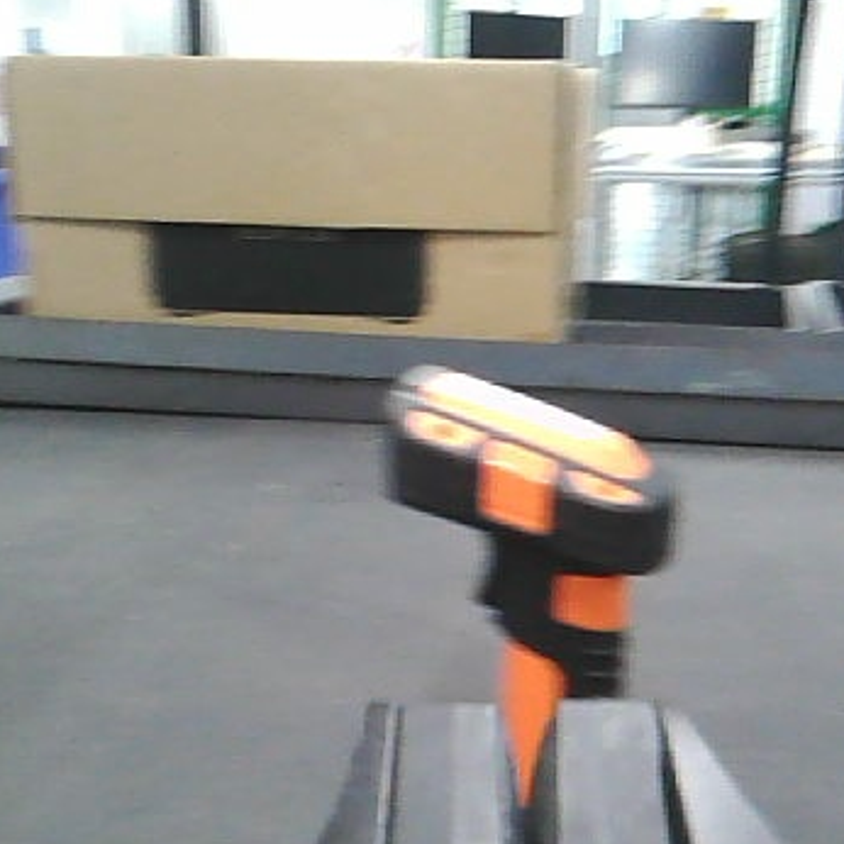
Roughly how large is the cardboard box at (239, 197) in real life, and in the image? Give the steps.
Physical span ≈ 48.5 cm
Opposite edges: (17, 196), (582, 201)
Span in pixels = √((582 - 17)² + (201 - 196)²) = 565 px
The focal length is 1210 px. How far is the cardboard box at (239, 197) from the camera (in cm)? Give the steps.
Distance = focal length · physical span / span in pixels = 1210 · 48.5 / 565 = 103.9 cm
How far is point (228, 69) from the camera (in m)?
0.995
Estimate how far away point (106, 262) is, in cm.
106.3
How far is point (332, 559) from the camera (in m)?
0.751
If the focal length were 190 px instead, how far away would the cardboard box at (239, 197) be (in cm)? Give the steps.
Distance = focal length · physical span / span in pixels = 190 · 48.5 / 565 = 16.3 cm
